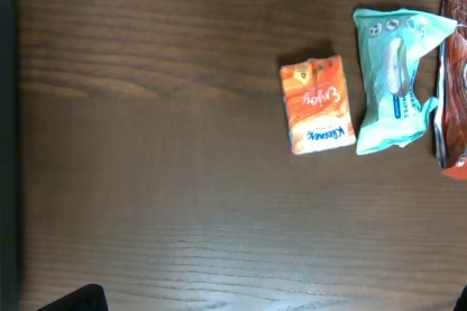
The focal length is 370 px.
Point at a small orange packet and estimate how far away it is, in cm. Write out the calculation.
Position in the image: (313, 79)
Edges: (309, 60), (324, 149)
Span in pixels = √((324 - 309)² + (149 - 60)²) = 90 px
Actual span ≈ 7.5 cm
Distance = focal length × actual span / span in pixels = 370 × 7.5 / 90 = 30.8 cm
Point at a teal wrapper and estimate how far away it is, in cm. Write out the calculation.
Position in the image: (401, 34)
Edges: (404, 9), (408, 143)
Span in pixels = √((408 - 404)² + (143 - 9)²) = 134 px
Actual span ≈ 10.8 cm
Distance = focal length × actual span / span in pixels = 370 × 10.8 / 134 = 29.8 cm
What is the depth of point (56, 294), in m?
0.318
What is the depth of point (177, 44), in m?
0.318
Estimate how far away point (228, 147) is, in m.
0.323
